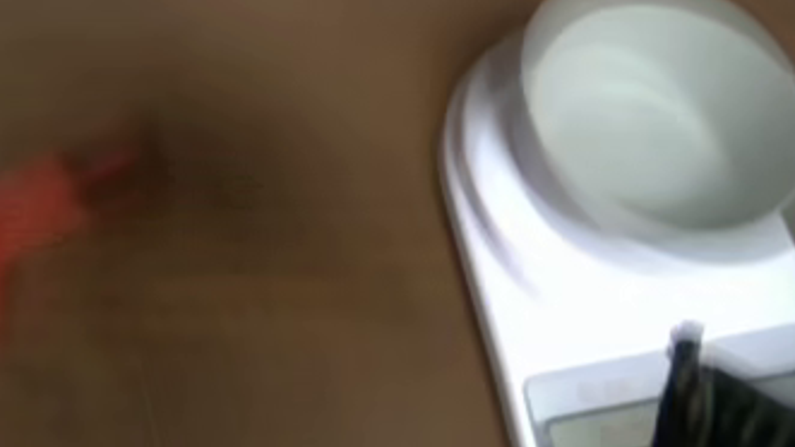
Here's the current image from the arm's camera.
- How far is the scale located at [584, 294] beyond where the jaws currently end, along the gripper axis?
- I'd say 181 millimetres.
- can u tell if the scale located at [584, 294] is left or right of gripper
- I'd say right.
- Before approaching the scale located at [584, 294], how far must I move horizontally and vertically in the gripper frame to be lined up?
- It's 115 millimetres to the right and 127 millimetres down.
